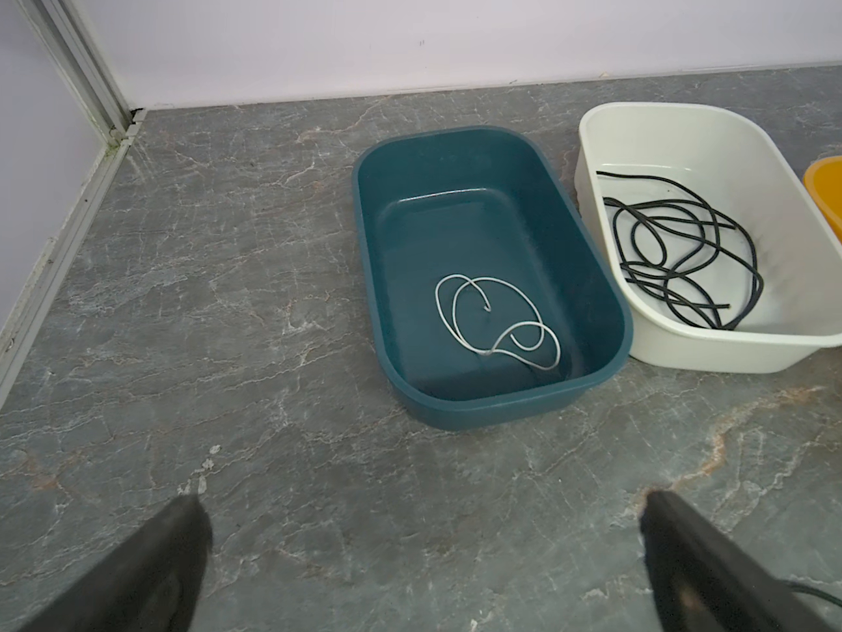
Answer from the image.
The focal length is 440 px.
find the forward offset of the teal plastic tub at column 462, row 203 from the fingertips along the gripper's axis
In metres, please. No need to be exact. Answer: around 0.35 metres
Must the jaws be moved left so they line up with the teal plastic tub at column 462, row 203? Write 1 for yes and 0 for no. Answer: 0
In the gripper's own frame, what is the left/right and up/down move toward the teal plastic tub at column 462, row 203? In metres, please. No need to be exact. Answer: 0.05 metres to the right and 0.05 metres down
